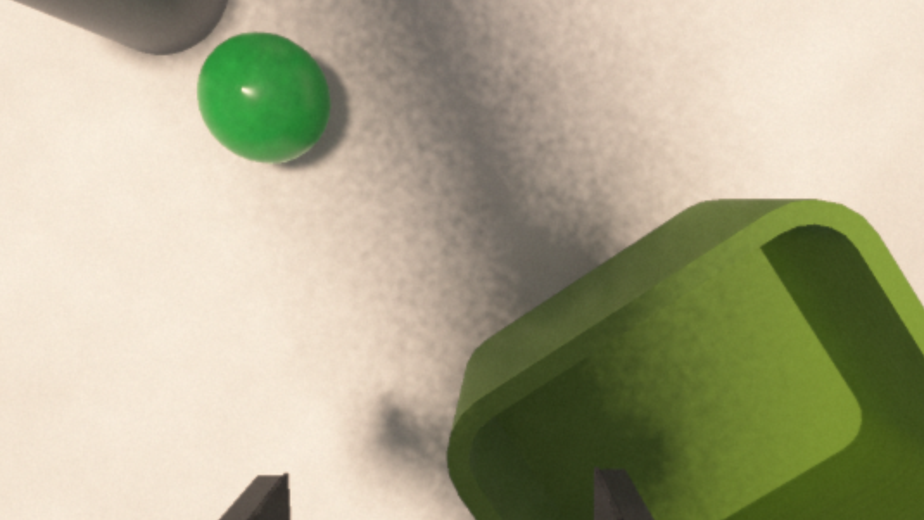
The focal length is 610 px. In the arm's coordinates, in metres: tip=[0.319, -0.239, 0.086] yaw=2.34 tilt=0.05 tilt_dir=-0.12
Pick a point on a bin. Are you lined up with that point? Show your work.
Bin: at (740, 437)
Where the gripper would land: (450, 463)
Offset right in the image ≈ 0.097 m
Offset up in the image ≈ -0.019 m, after correcting for the viewing angle (in raw pixels, the point is above the landing spot)
Image right, in the arm's axes = (cos(yaw), sin(yaw)) = (cos(2.34), sin(2.34)) = (-0.696, 0.718)
Image up, in the arm's axes = (-sin(yaw), cos(yaw)) = (-0.718, -0.696)
Move = offset right × image right + offset up × image up = 0.097 × (-0.696, 0.718) + (-0.019) × (-0.718, -0.696) = (-0.054, 0.083) m
New position = tip + move = (0.319, -0.239) + (-0.054, 0.083) = (0.265, -0.156) m
Length of the move = √((-0.054)² + 0.083²) = 0.099 m
Lined up (within 0.02 m)? 0.099 ≥ 0.02, so no
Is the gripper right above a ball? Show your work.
Ball: at (263, 97)
Where the gripper would land: (450, 463)
Offset right in the image ≈ -0.054 m
Offset up in the image ≈ 0.097 m
Image right, in the arm's axes = (cos(yaw), sin(yaw)) = (cos(2.34), sin(2.34)) = (-0.696, 0.718)
Image up, in the arm's axes = (-sin(yaw), cos(yaw)) = (-0.718, -0.696)
Move = offset right × image right + offset up × image up = -0.054 × (-0.696, 0.718) + 0.097 × (-0.718, -0.696) = (-0.032, -0.106) m
New position = tip + move = (0.319, -0.239) + (-0.032, -0.106) = (0.287, -0.345) m
Length of the move = √((-0.032)² + (-0.106)²) = 0.111 m
Lined up (within 0.02 m)? 0.111 ≥ 0.02, so no
